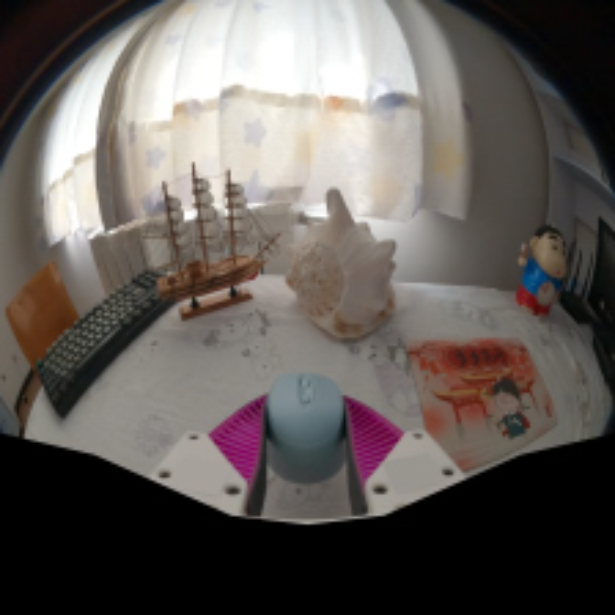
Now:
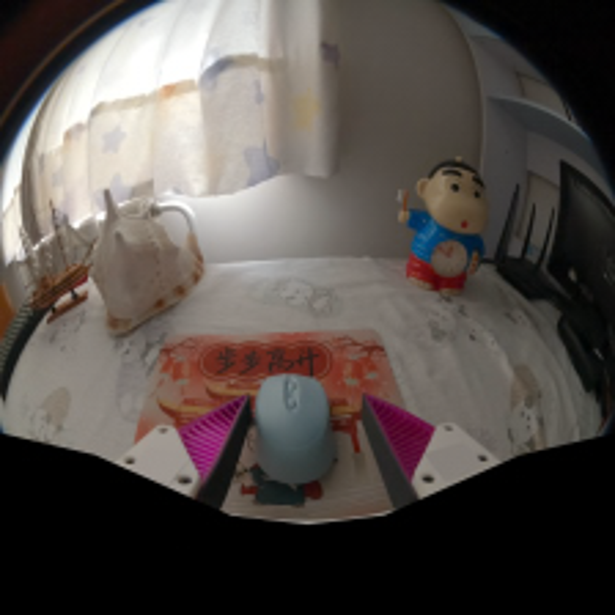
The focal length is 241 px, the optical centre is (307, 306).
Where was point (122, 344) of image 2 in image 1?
[359, 349]
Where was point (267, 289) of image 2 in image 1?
[452, 308]
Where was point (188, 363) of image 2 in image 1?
[437, 361]
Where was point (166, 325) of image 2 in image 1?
[396, 331]
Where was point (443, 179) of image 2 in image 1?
[547, 241]
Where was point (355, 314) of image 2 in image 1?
[507, 328]
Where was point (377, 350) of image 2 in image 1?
[524, 350]
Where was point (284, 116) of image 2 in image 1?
[429, 158]
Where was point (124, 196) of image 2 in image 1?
[261, 196]
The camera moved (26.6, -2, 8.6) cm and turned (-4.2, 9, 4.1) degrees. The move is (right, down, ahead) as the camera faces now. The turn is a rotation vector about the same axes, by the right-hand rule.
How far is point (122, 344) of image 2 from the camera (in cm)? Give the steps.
In image 1: (359, 349)
Lens distortion: too large to triangulate
Depth by eye ≈ 24.3 cm
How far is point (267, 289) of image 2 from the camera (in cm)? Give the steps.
In image 1: (452, 308)
Lens distortion: too large to triangulate
Depth by eye ≈ 34.7 cm
